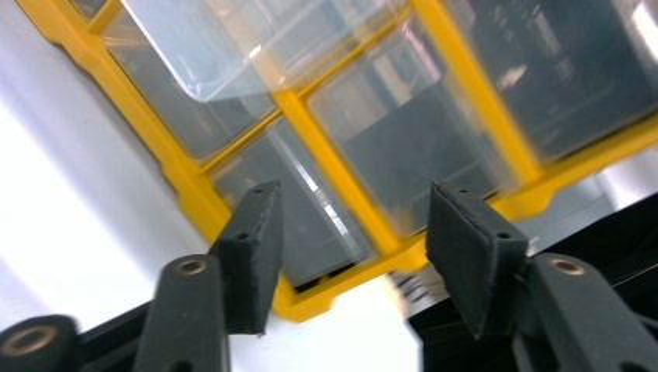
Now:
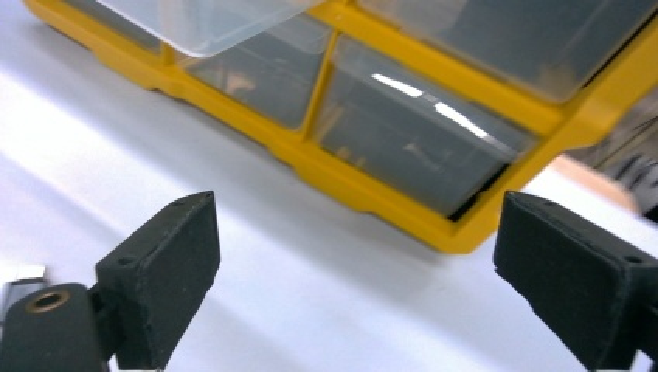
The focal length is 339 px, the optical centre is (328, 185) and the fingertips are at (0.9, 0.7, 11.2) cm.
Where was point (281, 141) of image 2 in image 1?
[179, 166]
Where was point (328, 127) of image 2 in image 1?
[225, 171]
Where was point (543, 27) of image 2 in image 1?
[409, 176]
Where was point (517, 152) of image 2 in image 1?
[363, 258]
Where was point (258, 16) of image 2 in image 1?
[234, 80]
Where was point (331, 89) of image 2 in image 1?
[248, 145]
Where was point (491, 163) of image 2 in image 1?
[341, 258]
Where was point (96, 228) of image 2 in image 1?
out of view
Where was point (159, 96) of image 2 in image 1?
[58, 53]
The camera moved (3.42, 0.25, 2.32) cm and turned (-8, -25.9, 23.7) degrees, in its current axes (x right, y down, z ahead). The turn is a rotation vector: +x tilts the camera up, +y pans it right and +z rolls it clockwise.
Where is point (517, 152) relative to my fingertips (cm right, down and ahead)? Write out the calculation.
In image 1: (363, 258)
Lens distortion: small
Corrected for the turn = (363, 258) rotated by (8, 25.9, -23.7) degrees = (554, 160)
Parallax in x = 554 - 517 = 37 px
Pixels from centre = 554 - 328 = 226 px
Depth = (focal length * move right - pixels from centre * move ahead) / parallax = (339 * 3.42 - 226 * 2.32) / 37 = (1159.38 - 524.32) / 37 = 635.06 / 37 = 17.2 cm
Right of the camera = (x - centre x) * depth / focal length = (517 - 328) * 17.2 / 339 = 9.6 cm
Down from the camera = (y - centre y) * depth / focal length = (152 - 185) * 17.2 / 339 = -1.7 cm
From the fingertips = (right, down, depth) - fingertips = (9.6, -1.7, 17.2) - (0.9, 0.7, 11.2) = (8.7, -2.4, 6.0) cm
Would closing now pinch that exact spot? no
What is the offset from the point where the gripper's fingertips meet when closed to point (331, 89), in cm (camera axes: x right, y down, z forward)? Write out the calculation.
In image 1: (248, 145)
Lens distortion: small
Corrected for the turn = (248, 145) rotated by (8, 25.9, -23.7) degrees = (380, 102)
Parallax in x = 380 - 331 = 49 px
Pixels from centre = 380 - 328 = 52 px
Depth = (focal length * move right - pixels from centre * move ahead) / parallax = (339 * 3.42 - 52 * 2.32) / 49 = (1159.38 - 120.64) / 49 = 1038.74 / 49 = 21.2 cm
Right of the camera = (x - centre x) * depth / focal length = (331 - 328) * 21.2 / 339 = 0.2 cm
Down from the camera = (y - centre y) * depth / focal length = (89 - 185) * 21.2 / 339 = -6.0 cm
From the fingertips = (right, down, depth) - fingertips = (0.2, -6.0, 21.2) - (0.9, 0.7, 11.2) = (-0.7, -6.7, 10.0) cm
Would closing now pinch that exact spot? no
